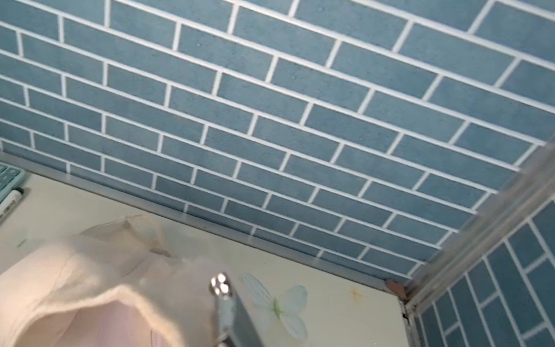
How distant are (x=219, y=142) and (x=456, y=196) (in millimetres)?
345

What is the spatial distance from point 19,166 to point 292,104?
0.475 meters

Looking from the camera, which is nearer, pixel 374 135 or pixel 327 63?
pixel 327 63

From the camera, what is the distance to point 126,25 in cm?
42.0

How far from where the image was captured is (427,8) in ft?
1.327

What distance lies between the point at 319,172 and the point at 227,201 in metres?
0.164

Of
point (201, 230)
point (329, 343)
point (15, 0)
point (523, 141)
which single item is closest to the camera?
point (15, 0)

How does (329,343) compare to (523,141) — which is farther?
(329,343)

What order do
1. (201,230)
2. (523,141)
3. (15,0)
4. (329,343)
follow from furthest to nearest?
(201,230) → (329,343) → (523,141) → (15,0)

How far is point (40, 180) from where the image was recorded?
0.522 metres

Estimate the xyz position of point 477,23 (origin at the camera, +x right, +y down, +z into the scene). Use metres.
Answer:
(0.211, -0.153, 0.410)

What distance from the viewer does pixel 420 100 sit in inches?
18.37

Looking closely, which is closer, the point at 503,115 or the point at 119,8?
the point at 119,8

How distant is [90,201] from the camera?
53.6 cm

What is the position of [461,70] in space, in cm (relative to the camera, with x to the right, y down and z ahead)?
(20.8, -11.3, 44.0)

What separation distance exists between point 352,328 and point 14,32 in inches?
25.47

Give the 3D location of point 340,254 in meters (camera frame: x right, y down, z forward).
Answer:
(0.105, 0.131, 0.648)

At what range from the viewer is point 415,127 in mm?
489

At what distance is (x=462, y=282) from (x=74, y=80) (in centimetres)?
68.0

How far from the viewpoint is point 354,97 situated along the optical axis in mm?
471

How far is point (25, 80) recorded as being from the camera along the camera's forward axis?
46.7 centimetres

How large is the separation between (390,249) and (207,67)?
410 mm

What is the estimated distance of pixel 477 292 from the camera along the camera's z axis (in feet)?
1.983
